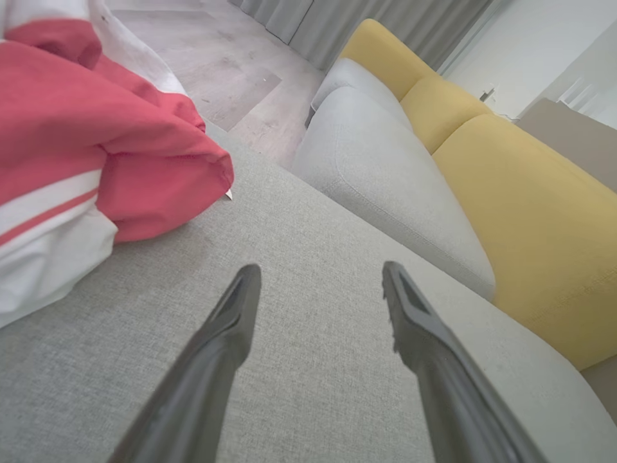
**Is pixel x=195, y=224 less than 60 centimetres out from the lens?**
yep

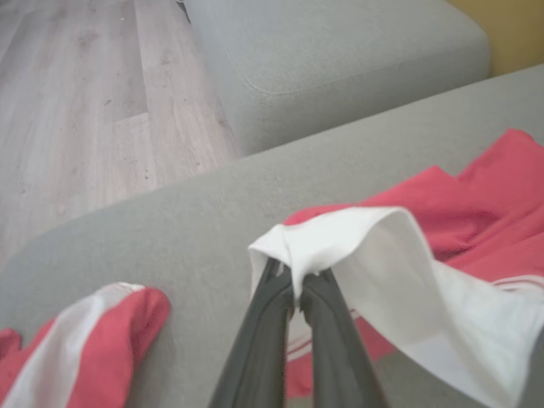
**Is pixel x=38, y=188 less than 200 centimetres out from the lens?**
yep

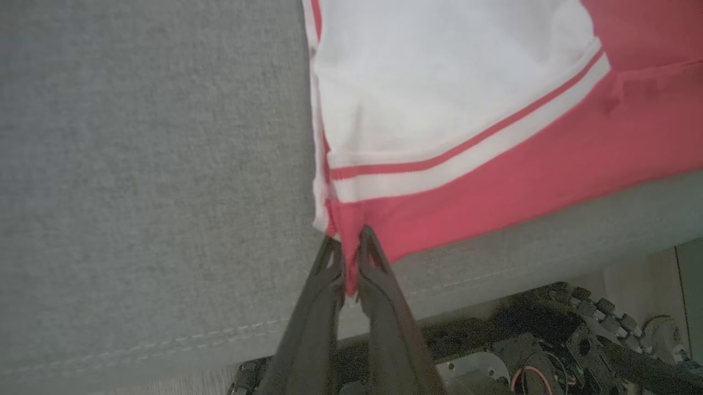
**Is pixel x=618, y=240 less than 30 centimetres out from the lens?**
yep

